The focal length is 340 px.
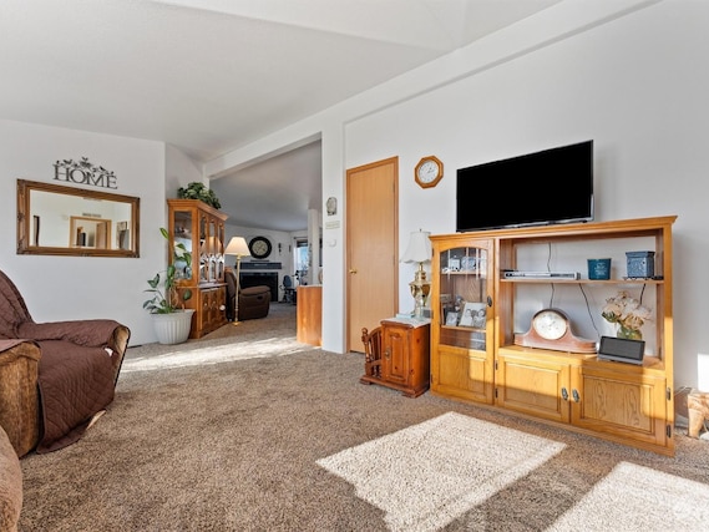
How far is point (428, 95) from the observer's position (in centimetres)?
312

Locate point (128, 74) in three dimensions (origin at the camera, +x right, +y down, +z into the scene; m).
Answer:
(-1.97, -1.69, 3.10)

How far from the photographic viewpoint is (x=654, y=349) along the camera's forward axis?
1997 mm

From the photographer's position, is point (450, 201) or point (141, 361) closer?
point (450, 201)

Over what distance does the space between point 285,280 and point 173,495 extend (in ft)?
34.1

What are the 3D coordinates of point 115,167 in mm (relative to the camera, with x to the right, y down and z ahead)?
(-2994, -1235, 4435)

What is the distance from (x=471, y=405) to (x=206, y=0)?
3253mm

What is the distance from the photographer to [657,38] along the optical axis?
201 cm

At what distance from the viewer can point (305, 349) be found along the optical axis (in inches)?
157

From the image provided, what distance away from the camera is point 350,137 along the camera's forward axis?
3.76 metres

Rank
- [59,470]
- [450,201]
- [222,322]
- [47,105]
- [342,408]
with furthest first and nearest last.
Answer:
[222,322], [47,105], [450,201], [342,408], [59,470]

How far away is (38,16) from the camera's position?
239 centimetres

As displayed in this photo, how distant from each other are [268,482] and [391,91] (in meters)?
3.23

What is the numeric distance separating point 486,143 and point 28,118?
4767mm

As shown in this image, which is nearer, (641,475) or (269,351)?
(641,475)

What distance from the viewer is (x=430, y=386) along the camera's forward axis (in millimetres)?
2578

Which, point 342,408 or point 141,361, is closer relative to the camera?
point 342,408

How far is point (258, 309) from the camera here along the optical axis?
6881mm

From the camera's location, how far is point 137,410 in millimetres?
2298

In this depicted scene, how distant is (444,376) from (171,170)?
4589 millimetres

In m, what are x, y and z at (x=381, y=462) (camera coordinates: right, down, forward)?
(0.13, 0.93, 1.62)

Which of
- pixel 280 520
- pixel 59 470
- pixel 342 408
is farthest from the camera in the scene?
pixel 342 408

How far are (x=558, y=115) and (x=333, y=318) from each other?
9.06ft
